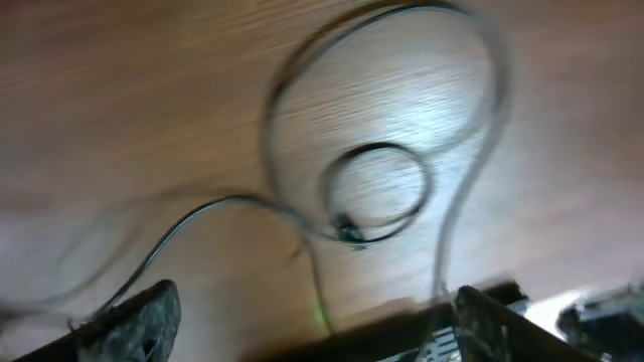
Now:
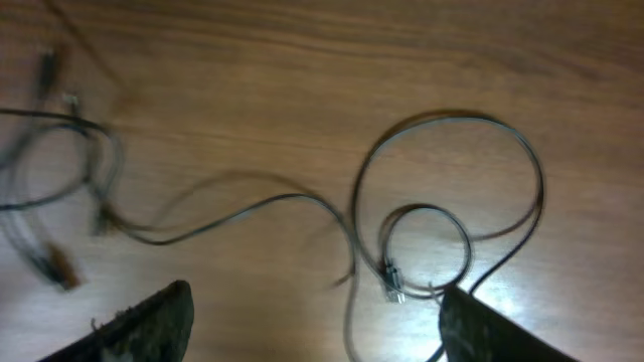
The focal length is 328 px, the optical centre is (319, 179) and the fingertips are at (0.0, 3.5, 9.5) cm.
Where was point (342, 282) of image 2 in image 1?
[299, 252]
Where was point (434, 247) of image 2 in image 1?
[386, 184]
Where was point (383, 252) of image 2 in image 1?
[330, 211]
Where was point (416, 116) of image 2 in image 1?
[310, 38]
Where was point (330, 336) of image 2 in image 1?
[305, 297]
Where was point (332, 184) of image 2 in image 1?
[240, 171]
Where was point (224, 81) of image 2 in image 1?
out of view
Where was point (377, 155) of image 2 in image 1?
[278, 115]
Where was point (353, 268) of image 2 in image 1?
[304, 239]
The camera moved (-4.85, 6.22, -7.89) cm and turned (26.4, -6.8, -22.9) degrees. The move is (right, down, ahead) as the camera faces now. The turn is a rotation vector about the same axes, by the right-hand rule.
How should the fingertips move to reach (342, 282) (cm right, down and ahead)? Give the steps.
Same point in image 1: (299, 252)
Lens distortion: small
Without the rotation = (299, 252) rotated by (-26.4, 6.8, 22.9) degrees = (269, 428)
Parallax in y = 428 - 282 = 146 px
Pixels from centre = 428 - 179 = 249 px
Depth = (focal length * move down - pixels from centre * move ahead) / parallax = (328 * 6.22 - 249 * (-7.89)) / 146 = (2040.16 - (-1964.61)) / 146 = 4004.77 / 146 = 27.4 cm
Right of the camera = (x - centre x) * depth / focal length = (342 - 319) * 27.4 / 328 = 1.9 cm
Down from the camera = (y - centre y) * depth / focal length = (282 - 179) * 27.4 / 328 = 8.6 cm
Offset = (right, down, depth) - fingertips = (1.9, 8.6, 27.4) - (0.0, 3.5, 9.5) = (1.9, 5.1, 17.9) cm
Would closing now pinch that exact spot? no
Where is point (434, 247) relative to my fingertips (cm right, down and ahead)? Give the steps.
Same point in image 1: (386, 184)
Lens distortion: small
Without the rotation = (386, 184) rotated by (-26.4, 6.8, 22.9) degrees = (398, 388)
Parallax in y = 388 - 247 = 141 px
Pixels from centre = 388 - 179 = 209 px
Depth = (focal length * move down - pixels from centre * move ahead) / parallax = (328 * 6.22 - 209 * (-7.89)) / 141 = (2040.16 - (-1649.01)) / 141 = 3689.17 / 141 = 26.2 cm
Right of the camera = (x - centre x) * depth / focal length = (434 - 319) * 26.2 / 328 = 9.2 cm
Down from the camera = (y - centre y) * depth / focal length = (247 - 179) * 26.2 / 328 = 5.4 cm
Offset = (right, down, depth) - fingertips = (9.2, 5.4, 26.2) - (0.0, 3.5, 9.5) = (9.2, 1.9, 16.7) cm
Would closing now pinch that exact spot? no
